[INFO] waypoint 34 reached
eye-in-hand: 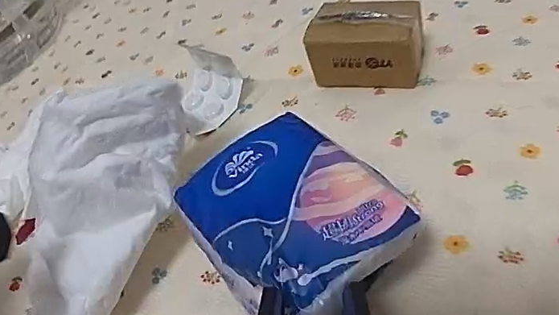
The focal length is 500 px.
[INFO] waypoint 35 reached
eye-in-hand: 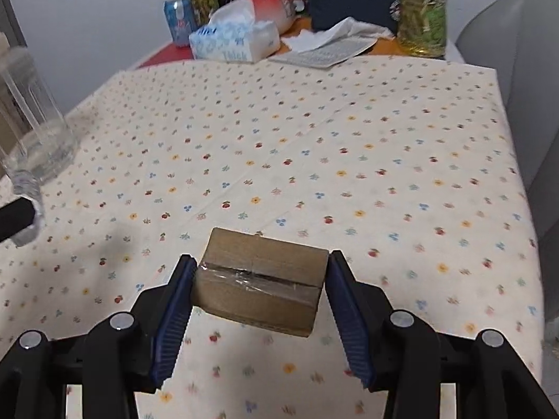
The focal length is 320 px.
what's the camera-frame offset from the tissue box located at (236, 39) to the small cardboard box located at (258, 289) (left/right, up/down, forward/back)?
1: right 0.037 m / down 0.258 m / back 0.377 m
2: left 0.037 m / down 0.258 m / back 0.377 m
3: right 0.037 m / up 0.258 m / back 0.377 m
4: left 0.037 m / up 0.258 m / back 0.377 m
1

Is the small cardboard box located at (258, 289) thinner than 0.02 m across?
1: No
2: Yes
1

